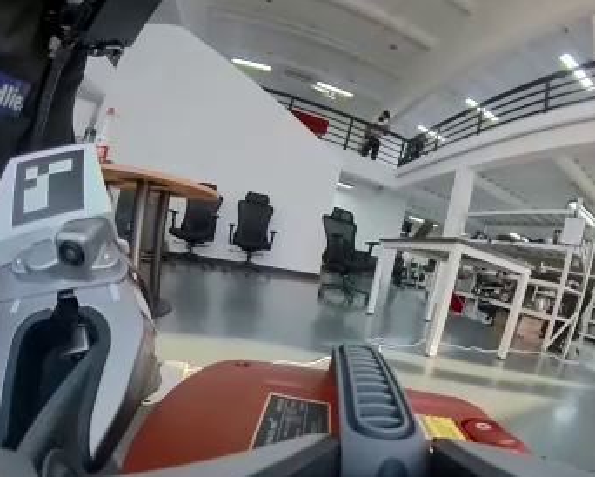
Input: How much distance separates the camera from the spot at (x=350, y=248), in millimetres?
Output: Close to 3019 mm.
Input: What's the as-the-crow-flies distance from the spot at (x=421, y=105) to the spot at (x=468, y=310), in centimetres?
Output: The distance is about 590.7 cm.
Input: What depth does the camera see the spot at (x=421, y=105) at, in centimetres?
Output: Approximately 660.7 cm.
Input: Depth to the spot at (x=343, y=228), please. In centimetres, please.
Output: It's about 324.3 cm away.
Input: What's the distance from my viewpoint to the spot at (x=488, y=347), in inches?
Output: 62.2 in, roughly.
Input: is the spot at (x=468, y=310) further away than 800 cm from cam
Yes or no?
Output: No
